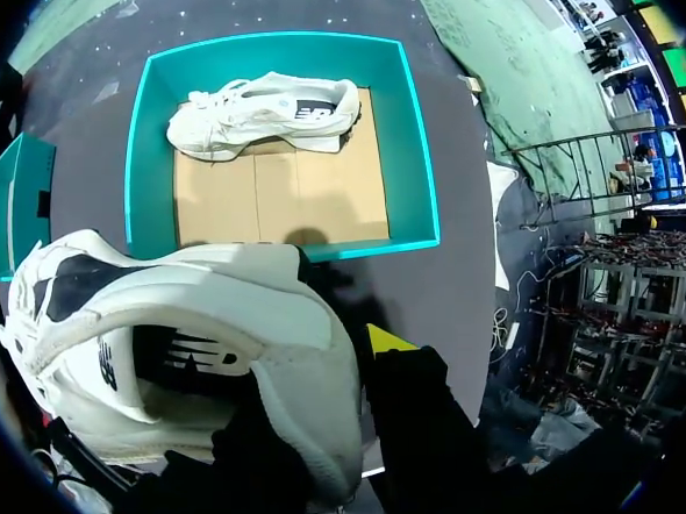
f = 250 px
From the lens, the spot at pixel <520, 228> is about 1539 millimeters away.
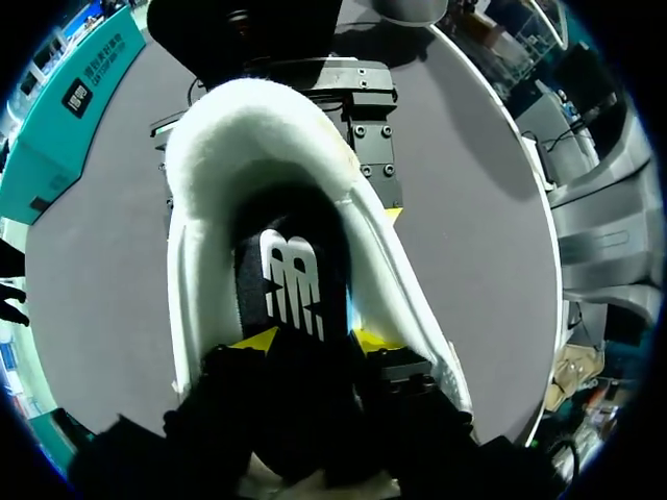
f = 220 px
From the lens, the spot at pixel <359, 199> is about 65 millimeters away.
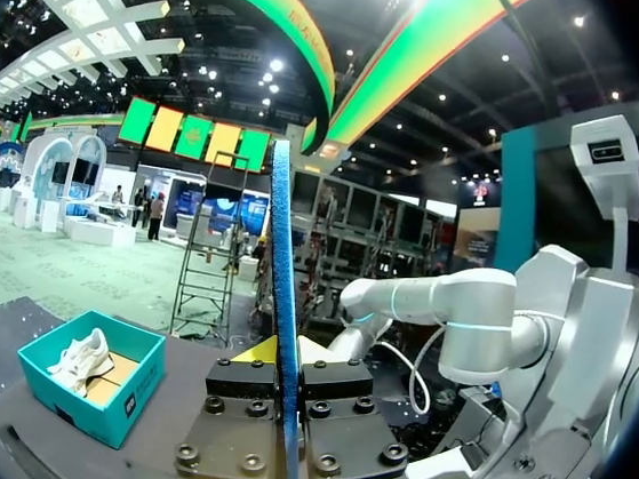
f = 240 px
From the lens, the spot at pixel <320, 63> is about 3794 millimeters away.
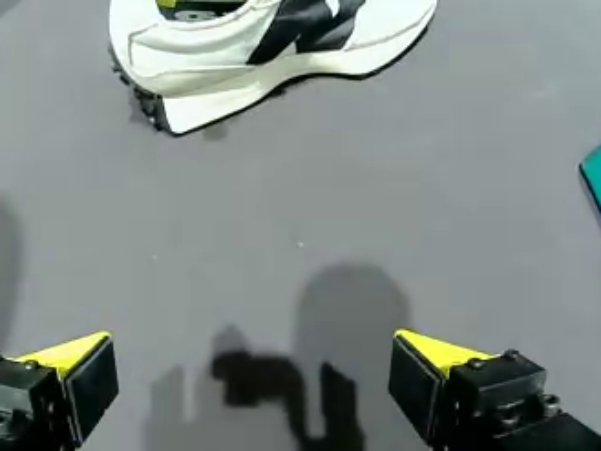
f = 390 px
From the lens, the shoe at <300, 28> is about 234 millimeters away.
